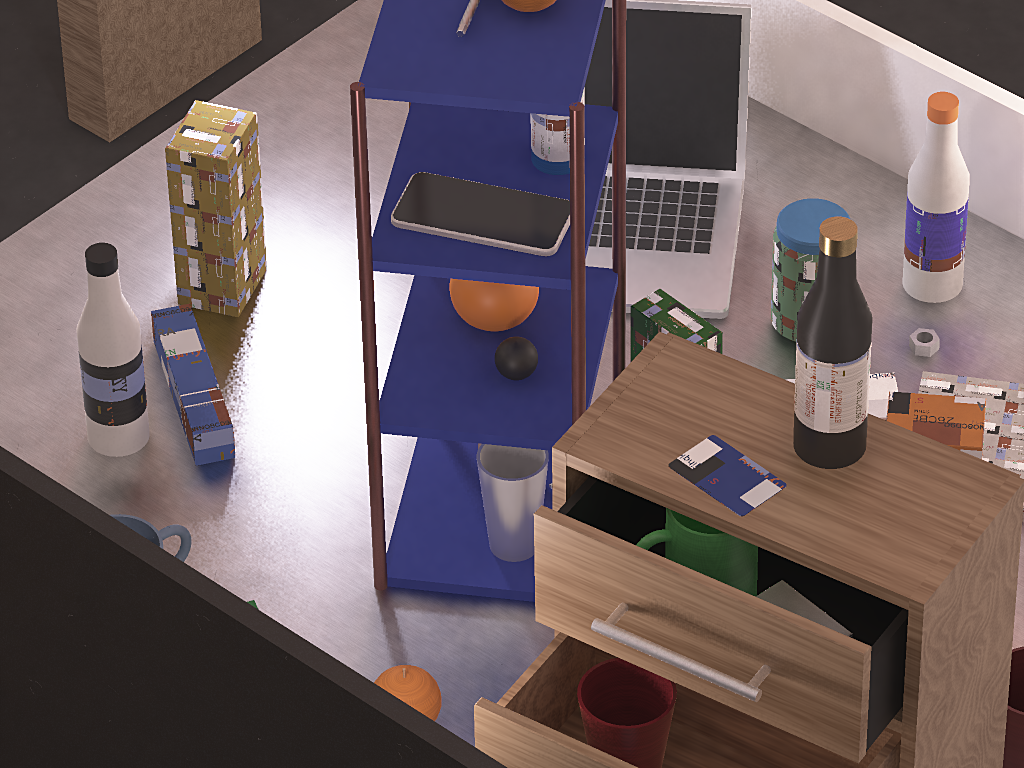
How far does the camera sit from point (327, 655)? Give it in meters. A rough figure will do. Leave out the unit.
3.7
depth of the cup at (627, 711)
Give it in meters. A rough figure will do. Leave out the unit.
4.0
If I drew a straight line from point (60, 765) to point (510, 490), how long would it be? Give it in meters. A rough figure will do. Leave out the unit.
0.5
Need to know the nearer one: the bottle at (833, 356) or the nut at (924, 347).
bottle
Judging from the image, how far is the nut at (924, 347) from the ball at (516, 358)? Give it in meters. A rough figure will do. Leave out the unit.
0.5
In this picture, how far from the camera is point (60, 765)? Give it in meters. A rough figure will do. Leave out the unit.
4.1
